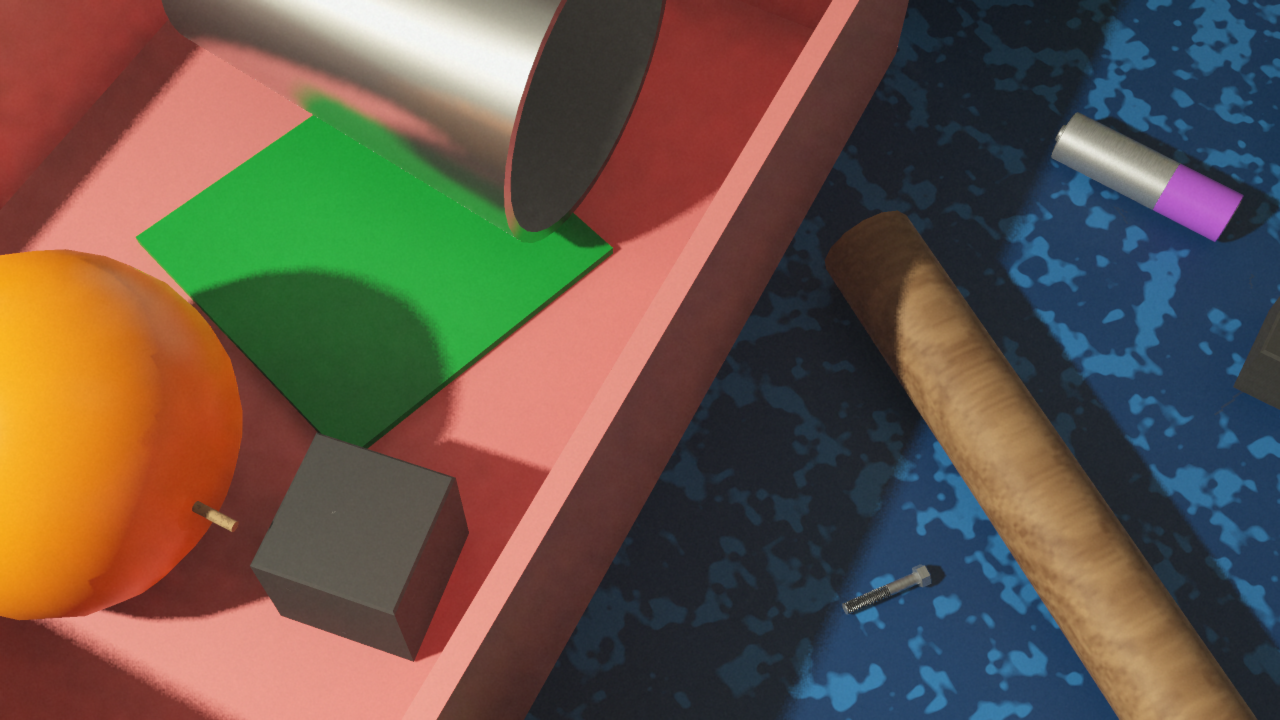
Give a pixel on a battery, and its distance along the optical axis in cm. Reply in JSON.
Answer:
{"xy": [1146, 176], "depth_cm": 39.8}

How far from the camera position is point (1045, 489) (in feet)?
1.113

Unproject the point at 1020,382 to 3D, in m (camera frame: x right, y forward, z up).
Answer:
(0.093, 0.358, -0.005)

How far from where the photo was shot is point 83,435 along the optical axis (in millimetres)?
289

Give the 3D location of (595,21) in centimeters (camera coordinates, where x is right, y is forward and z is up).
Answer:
(-1.2, 40.3, 9.3)

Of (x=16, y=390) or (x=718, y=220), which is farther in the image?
(x=718, y=220)

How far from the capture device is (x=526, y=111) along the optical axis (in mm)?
409

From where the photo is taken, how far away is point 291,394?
1.218 feet

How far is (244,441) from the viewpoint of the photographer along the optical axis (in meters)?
0.368

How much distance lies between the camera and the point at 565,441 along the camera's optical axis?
1.210 feet

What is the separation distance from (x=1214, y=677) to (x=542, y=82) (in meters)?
0.229

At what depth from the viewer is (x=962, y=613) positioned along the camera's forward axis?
35.1 cm

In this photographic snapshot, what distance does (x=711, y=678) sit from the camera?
0.343 meters

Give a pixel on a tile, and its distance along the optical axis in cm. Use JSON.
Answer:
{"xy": [357, 277], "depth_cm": 38.8}

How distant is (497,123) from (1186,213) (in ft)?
0.625

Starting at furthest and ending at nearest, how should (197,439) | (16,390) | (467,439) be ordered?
(467,439), (197,439), (16,390)

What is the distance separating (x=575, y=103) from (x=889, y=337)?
0.112 metres

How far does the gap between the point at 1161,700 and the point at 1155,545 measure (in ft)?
0.172

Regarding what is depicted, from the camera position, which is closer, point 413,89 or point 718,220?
point 718,220
